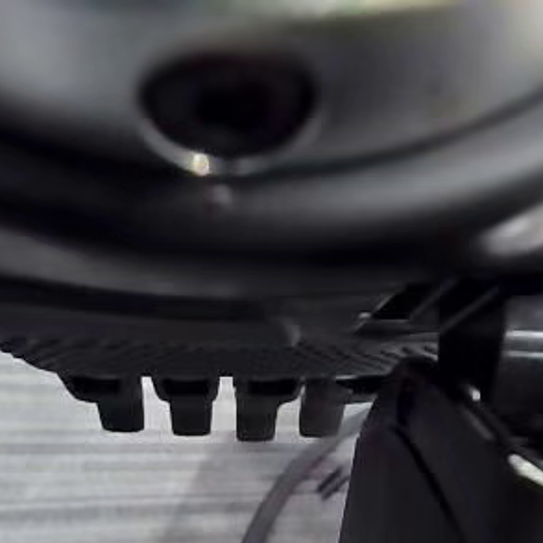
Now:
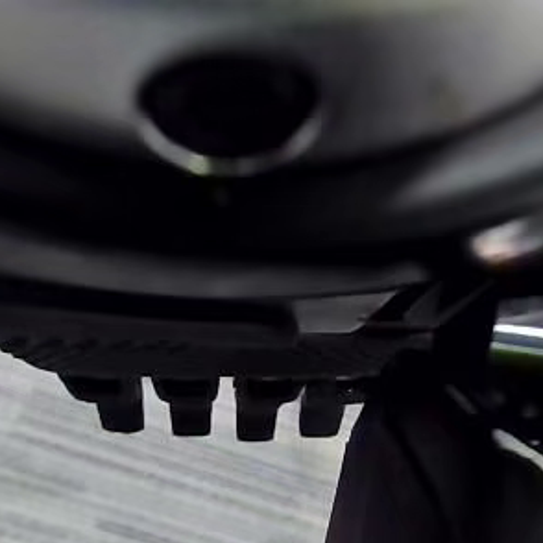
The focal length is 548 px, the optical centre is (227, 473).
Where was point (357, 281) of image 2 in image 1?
on the gripper
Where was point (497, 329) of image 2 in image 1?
moved
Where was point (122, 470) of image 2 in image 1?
out of view
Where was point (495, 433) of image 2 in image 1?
on the gripper
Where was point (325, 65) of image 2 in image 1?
on the gripper
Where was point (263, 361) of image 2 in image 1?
on the gripper
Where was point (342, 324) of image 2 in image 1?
on the gripper
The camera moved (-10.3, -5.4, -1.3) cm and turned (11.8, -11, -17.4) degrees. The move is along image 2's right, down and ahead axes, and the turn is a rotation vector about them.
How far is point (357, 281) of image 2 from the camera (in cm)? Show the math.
Match in image 1: it moves with the camera, so can't triangulate
Estimated depth ≈ 5.2 cm
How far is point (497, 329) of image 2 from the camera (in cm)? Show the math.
Match in image 1: it moved, so can't triangulate
Estimated depth ≈ 5.2 cm
